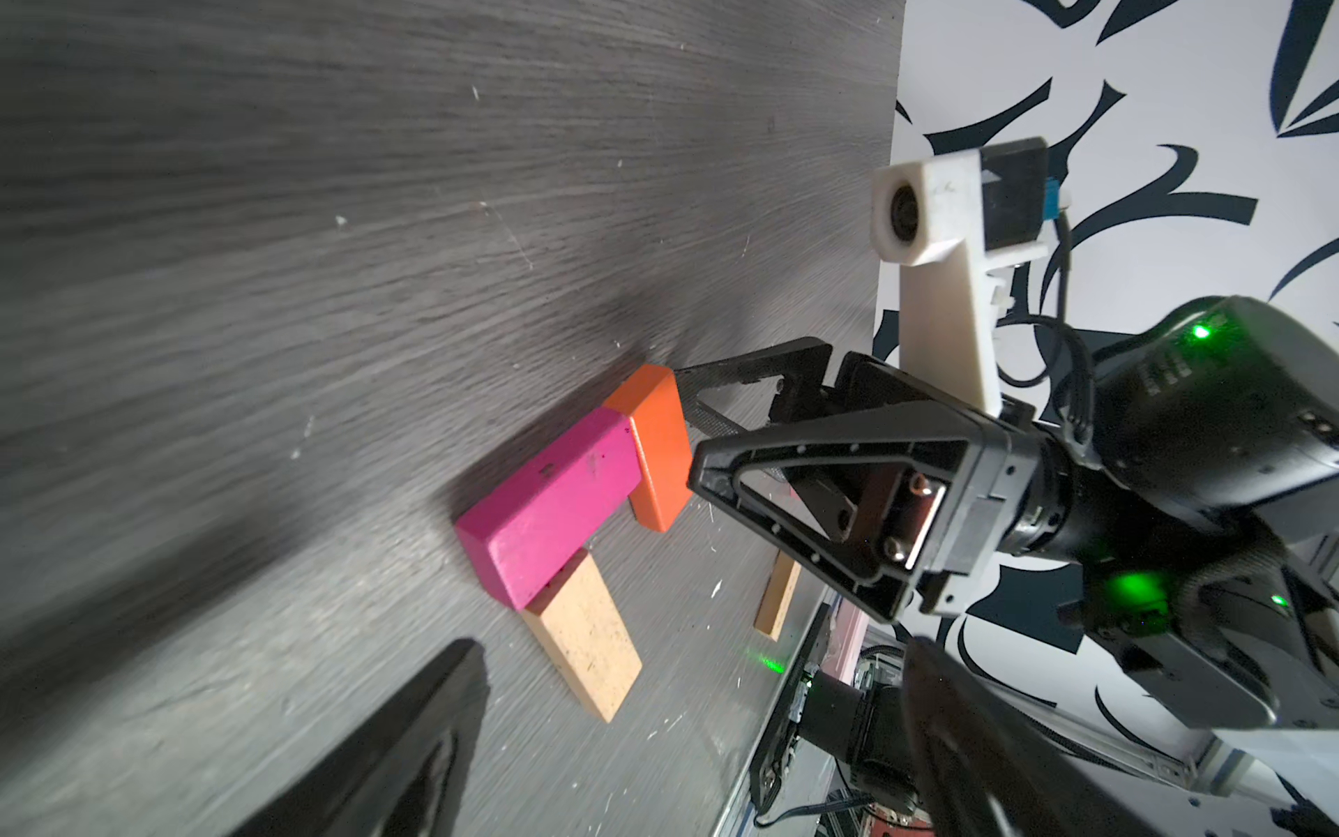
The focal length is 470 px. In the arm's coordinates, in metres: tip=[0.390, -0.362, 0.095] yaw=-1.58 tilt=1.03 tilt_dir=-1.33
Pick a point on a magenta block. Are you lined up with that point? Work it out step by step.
Magenta block: pixel (555, 508)
Going straight down, the gripper lands at: (496, 571)
Error right in the picture ≈ 0.021 m
Error up in the picture ≈ 0.009 m
Picture right, in the arm's axes = (cos(yaw), sin(yaw)) = (cos(-1.58), sin(-1.58)) = (-0.009, -1.000)
Picture up, in the arm's axes = (-sin(yaw), cos(yaw)) = (1.000, -0.009)
Move = error right · picture right + error up · picture up = 0.021 · (-0.009, -1.000) + 0.009 · (1.000, -0.009) = (0.009, -0.021) m
Target = tip + move = (0.390, -0.362) + (0.009, -0.021) = (0.399, -0.383) m
Distance to move = √(0.009² + (-0.021)²) = 0.023 m
Lined up (within 0.02 m)? 0.023 ≥ 0.02, so no
